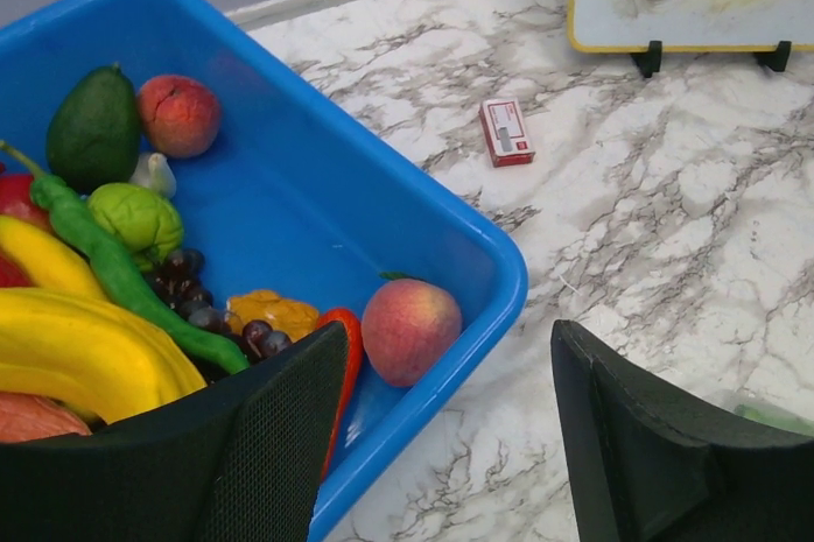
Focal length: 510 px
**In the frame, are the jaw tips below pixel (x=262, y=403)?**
Nope

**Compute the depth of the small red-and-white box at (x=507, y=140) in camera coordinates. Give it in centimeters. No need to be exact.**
47 centimeters

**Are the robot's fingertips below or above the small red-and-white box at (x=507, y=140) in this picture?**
Below

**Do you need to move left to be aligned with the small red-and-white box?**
Nope

